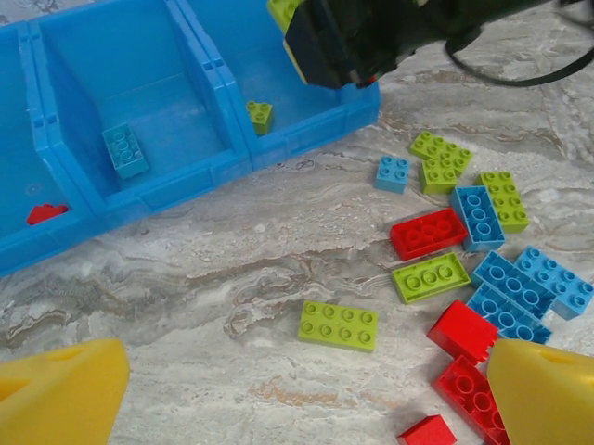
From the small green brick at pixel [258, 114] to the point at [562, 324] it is three hundred sixty-nine millimetres.
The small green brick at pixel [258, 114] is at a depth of four hundred twenty-three millimetres.
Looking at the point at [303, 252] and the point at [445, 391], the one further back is the point at [303, 252].
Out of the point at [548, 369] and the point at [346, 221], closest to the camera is the point at [548, 369].
